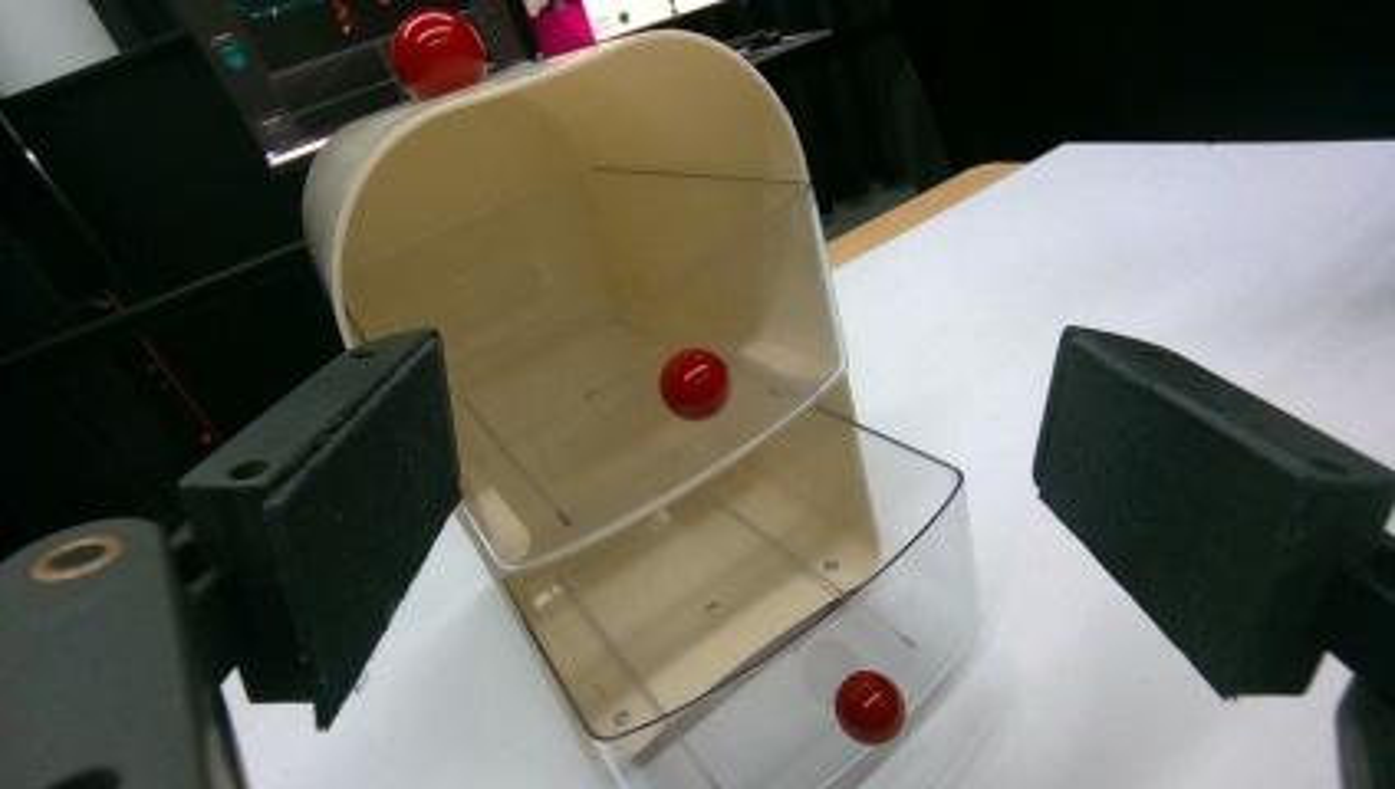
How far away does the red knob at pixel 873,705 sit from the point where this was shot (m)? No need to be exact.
0.18
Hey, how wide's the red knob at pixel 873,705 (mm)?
16
